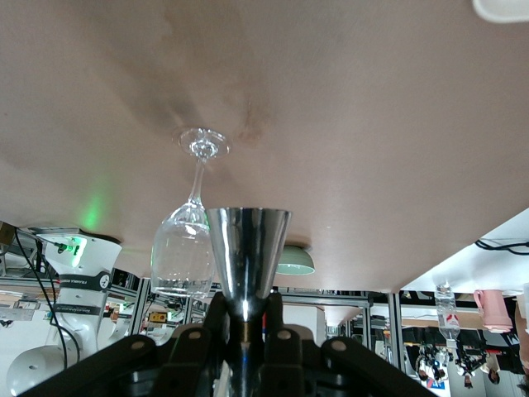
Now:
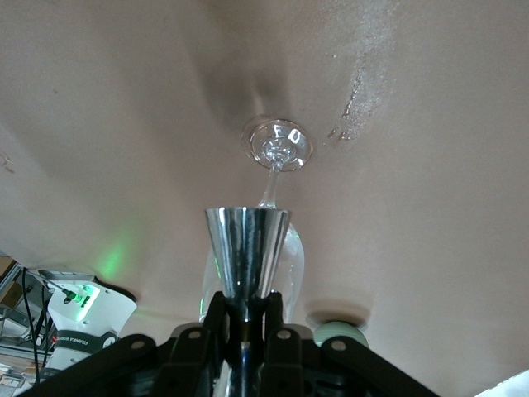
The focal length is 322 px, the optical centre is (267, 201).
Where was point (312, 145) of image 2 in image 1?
[228, 142]
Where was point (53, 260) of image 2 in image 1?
[39, 220]
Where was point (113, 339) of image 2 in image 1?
[108, 277]
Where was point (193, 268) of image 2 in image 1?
[161, 219]
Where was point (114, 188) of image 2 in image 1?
[78, 173]
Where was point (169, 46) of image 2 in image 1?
[94, 86]
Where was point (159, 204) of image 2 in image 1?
[119, 181]
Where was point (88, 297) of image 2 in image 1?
[78, 246]
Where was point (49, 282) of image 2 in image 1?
[40, 238]
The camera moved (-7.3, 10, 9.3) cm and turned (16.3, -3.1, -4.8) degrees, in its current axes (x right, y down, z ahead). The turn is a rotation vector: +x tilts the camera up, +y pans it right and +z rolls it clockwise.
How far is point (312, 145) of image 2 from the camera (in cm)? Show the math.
Match in image 1: (228, 142)
Lens distortion: small
With the camera's turn undone = (228, 142) rotated by (-16.3, 3.1, 4.8) degrees = (247, 232)
Shift in y = 232 - 145 = 87 px
Pixels from centre = 232 - 201 = 31 px
Depth = (focal length · move down - pixels from centre · move ahead) / shift = (322 · 10 - 31 · 9.3) / 87 = (3220 - 288.3) / 87 = 2931.7 / 87 = 33.7 cm
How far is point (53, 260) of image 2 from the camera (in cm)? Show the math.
Match in image 1: (39, 220)
Lens distortion: small
With the camera's turn undone = (39, 220) rotated by (-16.3, 3.1, 4.8) degrees = (49, 294)
Shift in y = 294 - 260 = 34 px
Pixels from centre = 294 - 201 = 93 px
Depth = (focal length · move down - pixels from centre · move ahead) / shift = (322 · 10 - 93 · 9.3) / 34 = (3220 - 864.9) / 34 = 2355.1 / 34 = 69.3 cm
